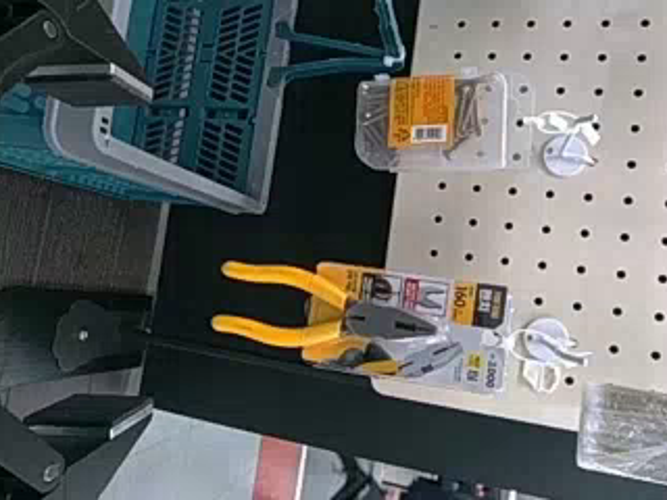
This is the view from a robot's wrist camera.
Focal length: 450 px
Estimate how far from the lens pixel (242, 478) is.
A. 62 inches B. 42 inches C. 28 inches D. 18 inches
A. 62 inches
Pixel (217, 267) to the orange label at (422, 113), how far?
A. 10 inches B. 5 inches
A. 10 inches
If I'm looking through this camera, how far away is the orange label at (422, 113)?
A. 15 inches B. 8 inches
A. 15 inches
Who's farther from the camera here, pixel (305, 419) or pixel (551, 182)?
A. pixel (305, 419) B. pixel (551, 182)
A. pixel (305, 419)
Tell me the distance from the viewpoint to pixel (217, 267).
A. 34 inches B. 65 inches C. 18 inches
C. 18 inches
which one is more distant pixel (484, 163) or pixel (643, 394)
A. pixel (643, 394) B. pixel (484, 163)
B. pixel (484, 163)
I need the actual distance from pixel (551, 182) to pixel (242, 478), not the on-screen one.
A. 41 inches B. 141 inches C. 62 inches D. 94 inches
C. 62 inches
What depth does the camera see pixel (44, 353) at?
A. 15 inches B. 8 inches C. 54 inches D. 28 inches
A. 15 inches
